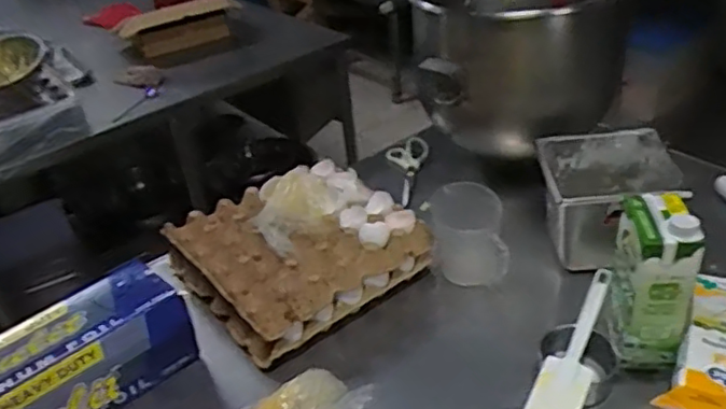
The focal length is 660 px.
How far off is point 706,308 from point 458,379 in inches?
12.04

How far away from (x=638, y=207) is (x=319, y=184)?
18.28 inches

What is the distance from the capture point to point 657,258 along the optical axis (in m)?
0.690

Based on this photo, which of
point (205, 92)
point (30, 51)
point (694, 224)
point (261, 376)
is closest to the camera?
point (694, 224)

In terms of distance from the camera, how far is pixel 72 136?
139.0 centimetres

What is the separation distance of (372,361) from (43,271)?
128.5 cm

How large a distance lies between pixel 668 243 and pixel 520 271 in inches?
12.18

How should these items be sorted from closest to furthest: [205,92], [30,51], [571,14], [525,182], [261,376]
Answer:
[261,376] < [571,14] < [525,182] < [30,51] < [205,92]

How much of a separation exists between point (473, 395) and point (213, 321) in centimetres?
35.6

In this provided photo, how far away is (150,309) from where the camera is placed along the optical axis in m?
0.754

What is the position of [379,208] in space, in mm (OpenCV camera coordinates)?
(24, 6, 964)

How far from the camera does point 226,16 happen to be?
1811 millimetres

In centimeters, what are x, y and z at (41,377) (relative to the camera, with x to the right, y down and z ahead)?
(-33.7, 18.1, 69.2)

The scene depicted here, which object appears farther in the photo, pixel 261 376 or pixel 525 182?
pixel 525 182

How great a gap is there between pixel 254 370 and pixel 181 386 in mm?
89

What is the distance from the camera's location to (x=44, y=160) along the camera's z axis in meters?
1.437

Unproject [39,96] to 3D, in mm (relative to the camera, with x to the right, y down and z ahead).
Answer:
(-612, -205, 1247)

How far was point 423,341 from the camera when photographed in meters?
0.873

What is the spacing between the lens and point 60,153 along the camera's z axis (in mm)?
1440

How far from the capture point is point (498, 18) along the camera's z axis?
3.210 ft

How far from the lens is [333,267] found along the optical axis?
34.21 inches

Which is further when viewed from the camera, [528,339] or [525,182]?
[525,182]
